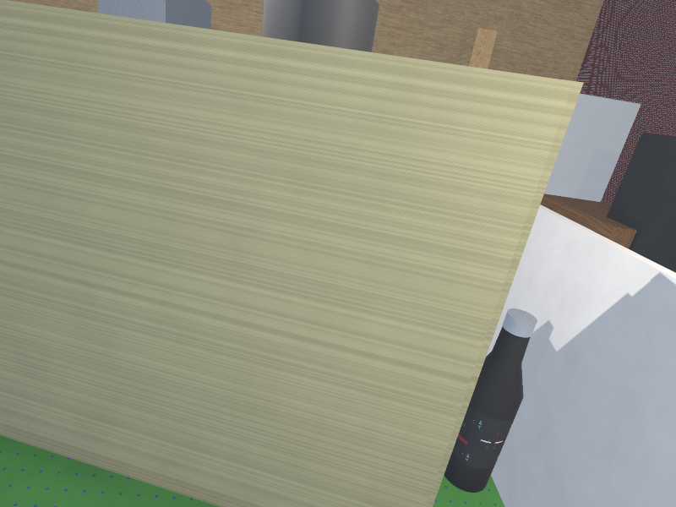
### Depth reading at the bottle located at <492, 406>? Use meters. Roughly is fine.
0.42

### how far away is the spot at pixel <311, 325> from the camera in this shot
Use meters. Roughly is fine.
0.31

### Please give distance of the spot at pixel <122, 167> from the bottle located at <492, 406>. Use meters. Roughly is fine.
0.42

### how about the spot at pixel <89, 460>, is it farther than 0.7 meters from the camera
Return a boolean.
false

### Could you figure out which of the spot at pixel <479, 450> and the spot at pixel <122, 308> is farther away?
spot at pixel <479, 450>

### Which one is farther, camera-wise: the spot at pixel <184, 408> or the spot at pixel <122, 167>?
spot at pixel <184, 408>

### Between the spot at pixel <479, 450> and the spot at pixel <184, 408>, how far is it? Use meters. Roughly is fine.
0.33

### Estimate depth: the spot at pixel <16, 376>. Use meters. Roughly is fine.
0.40

